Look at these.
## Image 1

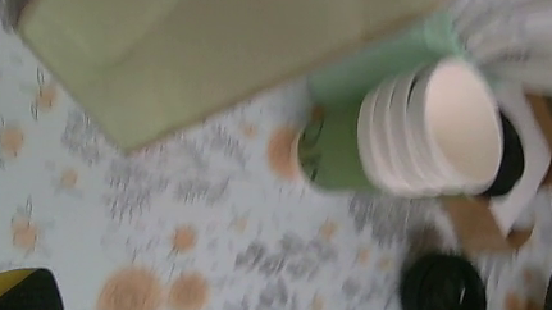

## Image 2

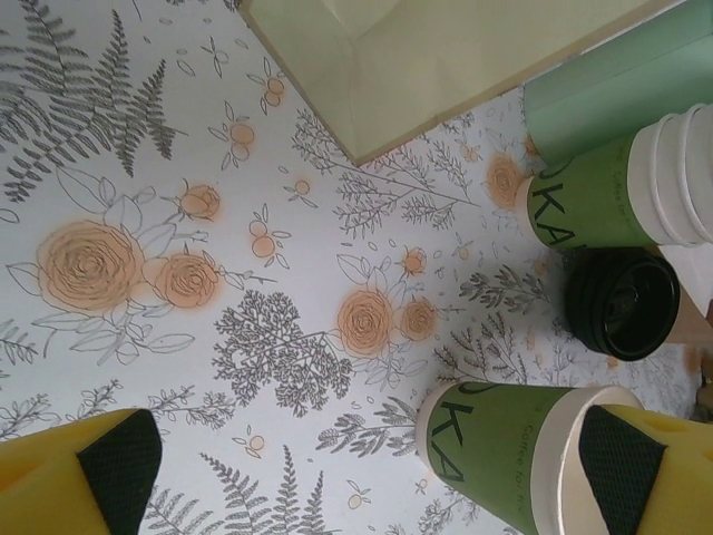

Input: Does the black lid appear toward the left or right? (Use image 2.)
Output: right
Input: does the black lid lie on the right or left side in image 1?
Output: right
